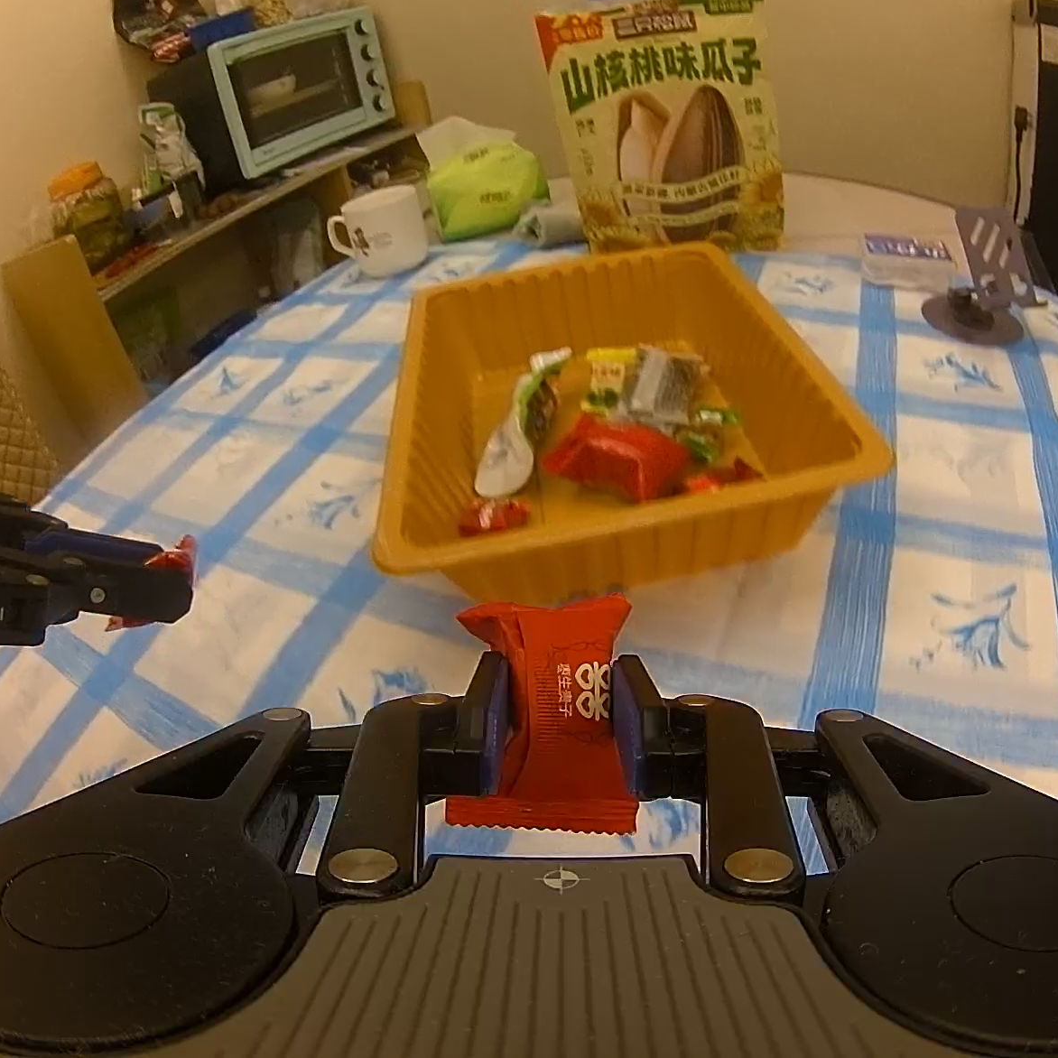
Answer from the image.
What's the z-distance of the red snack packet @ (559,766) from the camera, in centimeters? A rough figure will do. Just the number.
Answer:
13
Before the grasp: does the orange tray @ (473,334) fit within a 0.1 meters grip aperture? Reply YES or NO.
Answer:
NO.
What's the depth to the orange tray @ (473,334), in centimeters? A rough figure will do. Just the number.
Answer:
46
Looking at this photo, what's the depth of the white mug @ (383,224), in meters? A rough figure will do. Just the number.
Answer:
0.64
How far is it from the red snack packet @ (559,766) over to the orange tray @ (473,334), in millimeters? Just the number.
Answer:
378
